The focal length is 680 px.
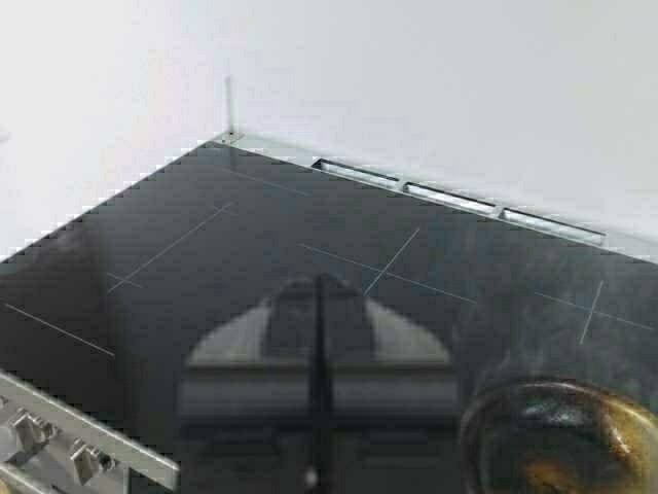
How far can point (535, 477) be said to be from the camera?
560mm

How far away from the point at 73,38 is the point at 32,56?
0.352 feet

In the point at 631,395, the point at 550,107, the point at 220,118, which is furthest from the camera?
the point at 220,118

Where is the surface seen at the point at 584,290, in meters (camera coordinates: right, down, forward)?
(0.280, 0.026, 0.757)

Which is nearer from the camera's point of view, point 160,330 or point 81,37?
point 160,330

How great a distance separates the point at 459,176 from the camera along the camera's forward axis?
923 mm

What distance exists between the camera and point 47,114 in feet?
3.593

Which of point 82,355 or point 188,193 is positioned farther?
point 188,193

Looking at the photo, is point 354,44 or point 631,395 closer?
point 631,395

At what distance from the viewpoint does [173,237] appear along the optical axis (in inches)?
31.99

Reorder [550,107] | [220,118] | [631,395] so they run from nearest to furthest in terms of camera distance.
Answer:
1. [631,395]
2. [550,107]
3. [220,118]

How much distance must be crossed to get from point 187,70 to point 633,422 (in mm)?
788

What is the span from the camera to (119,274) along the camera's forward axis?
74.5cm

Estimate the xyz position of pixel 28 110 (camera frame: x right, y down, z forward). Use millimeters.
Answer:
(-489, -253, 1103)

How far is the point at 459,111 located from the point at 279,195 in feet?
0.840

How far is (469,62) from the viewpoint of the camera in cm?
83.4

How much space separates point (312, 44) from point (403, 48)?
13.2cm

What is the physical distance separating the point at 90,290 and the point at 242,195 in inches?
10.16

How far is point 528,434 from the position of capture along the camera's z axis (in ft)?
1.954

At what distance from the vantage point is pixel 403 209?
2.901ft

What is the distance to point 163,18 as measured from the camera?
1007 mm

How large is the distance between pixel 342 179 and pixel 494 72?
24.4 centimetres

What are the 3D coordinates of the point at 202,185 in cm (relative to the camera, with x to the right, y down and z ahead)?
(-17.3, -10.9, 91.6)
